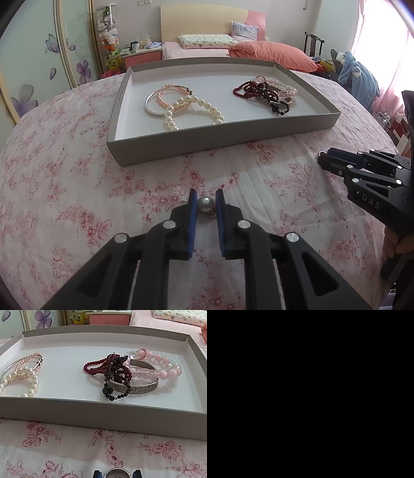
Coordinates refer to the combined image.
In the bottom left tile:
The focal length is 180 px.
Please determine how far apart the surface at (63, 431) and the surface at (76, 378) are. (in inches) Leave out the unit. 3.4
Not the pixel distance, the real one: how far is the surface at (72, 317) from the surface at (165, 318) (inches)? Leave out the unit. 43.8
Give me the range from the camera to the surface at (165, 318). (in inches) Leave out the unit. 60.3
Please determine how far apart the surface at (91, 318) and the surface at (171, 425) are. (in inches) Leave out the unit. 77.2
Where along the depth axis is the surface at (70, 428), counting from the camera (inches)? Leave out the unit. 6.3
Compare the depth of the surface at (171, 425) and the surface at (72, 317); which is closer to the camera? surface at (171, 425)
If I'm looking through this camera, how far away is the surface at (76, 378) (inches)? Leave out the unit. 8.9
Which one is deeper in the image, the surface at (91, 318) or the surface at (63, 431)? surface at (91, 318)
